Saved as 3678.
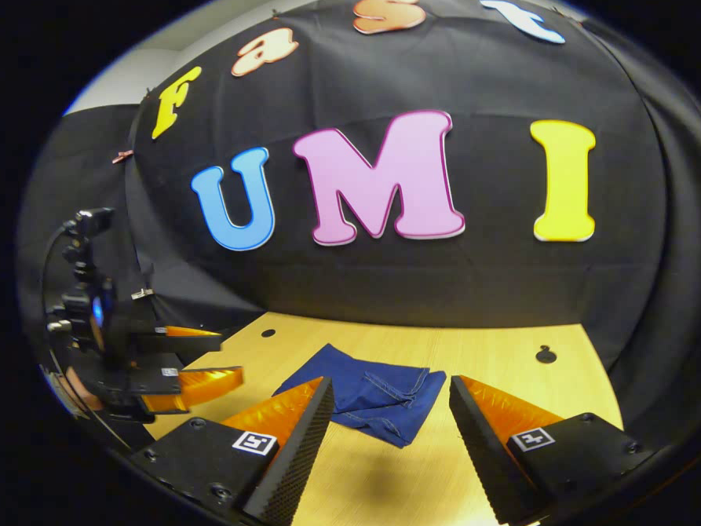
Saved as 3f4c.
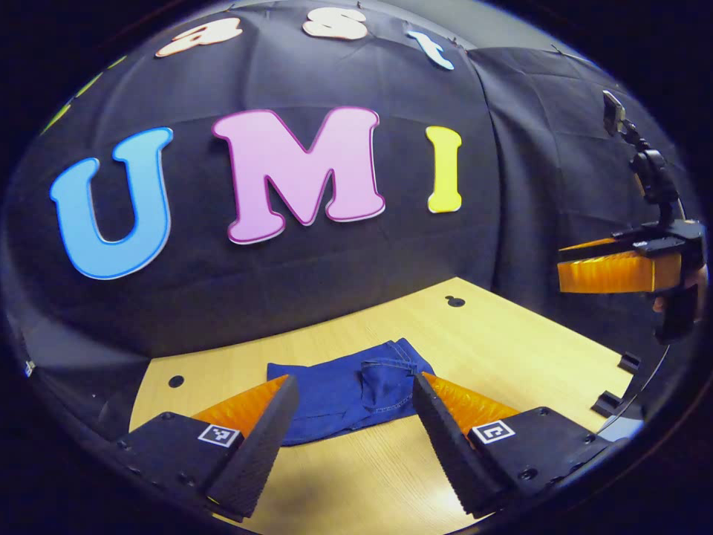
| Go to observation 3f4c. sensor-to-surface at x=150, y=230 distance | 336 mm |
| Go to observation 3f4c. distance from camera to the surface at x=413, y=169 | 588 mm |
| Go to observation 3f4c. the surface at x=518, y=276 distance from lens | 866 mm |
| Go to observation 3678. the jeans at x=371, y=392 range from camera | 399 mm |
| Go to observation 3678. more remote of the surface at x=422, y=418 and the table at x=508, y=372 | The table at x=508, y=372 |
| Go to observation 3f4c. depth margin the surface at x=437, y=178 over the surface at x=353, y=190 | 106 mm |
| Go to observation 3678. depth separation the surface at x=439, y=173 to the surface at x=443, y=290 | 128 mm |
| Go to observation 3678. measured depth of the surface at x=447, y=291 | 591 mm |
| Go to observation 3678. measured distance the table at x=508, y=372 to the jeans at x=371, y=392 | 324 mm |
